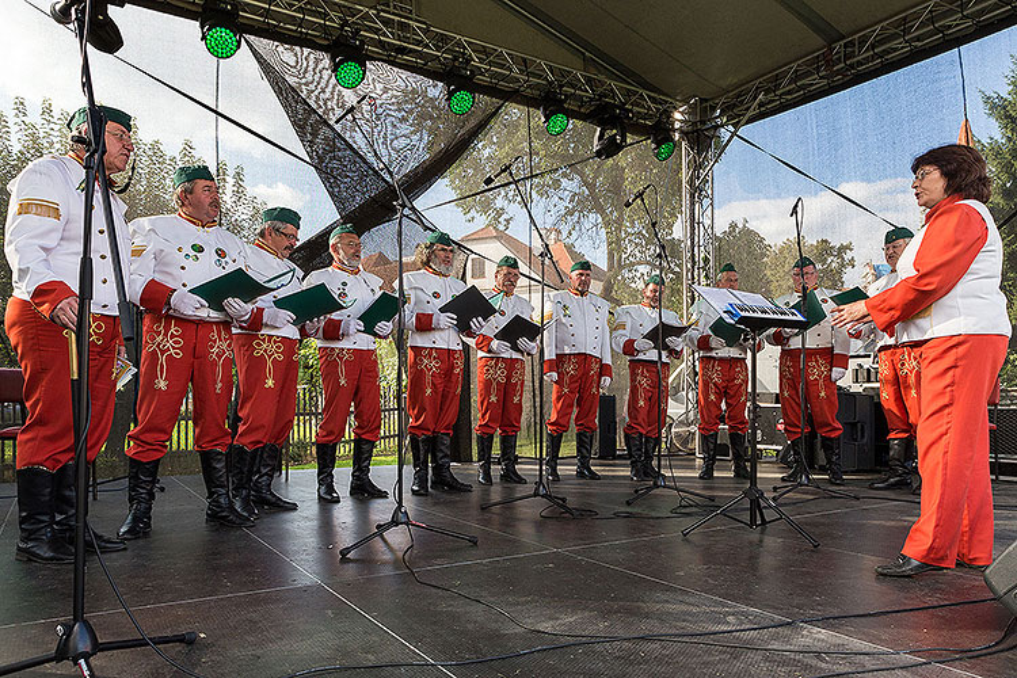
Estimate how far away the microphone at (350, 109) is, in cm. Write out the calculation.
Edge pixels: (334, 124), (369, 95)
Actual size across the view: about 39.5 cm
Size in the image = sqrt((369 - 334)^2 + (124 - 95)^2) = 45 px
Focal length: about 710 px
Distance from the camera = focal length * actual size / size in the image = 710 * 39.5 / 45 = 623.2 cm
